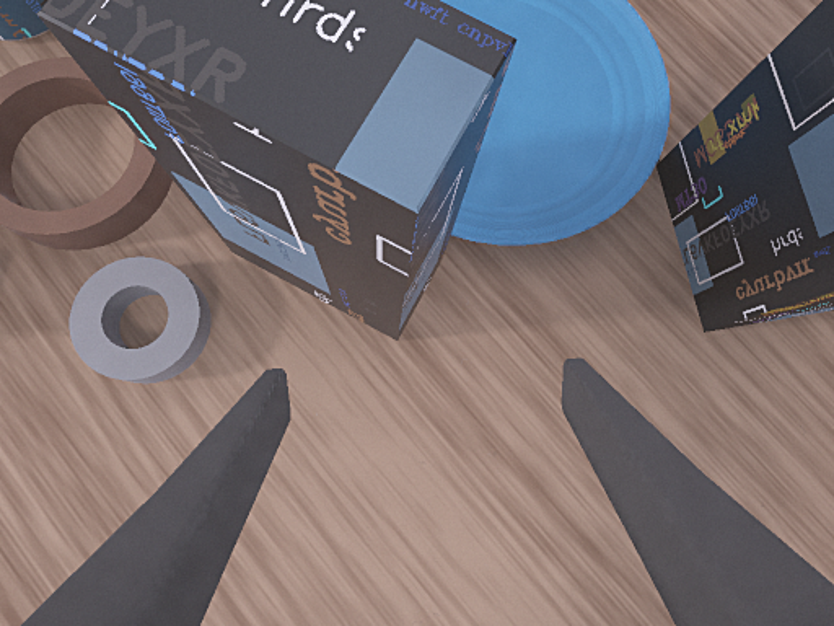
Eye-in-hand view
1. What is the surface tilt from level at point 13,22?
about 90°
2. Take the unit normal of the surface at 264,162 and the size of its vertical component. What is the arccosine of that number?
about 90°
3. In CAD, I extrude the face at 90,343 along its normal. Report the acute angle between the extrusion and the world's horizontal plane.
about 90°
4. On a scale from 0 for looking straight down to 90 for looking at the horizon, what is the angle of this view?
about 13°
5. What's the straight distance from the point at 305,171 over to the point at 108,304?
about 188 millimetres
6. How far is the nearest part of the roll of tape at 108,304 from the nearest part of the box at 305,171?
about 25 millimetres
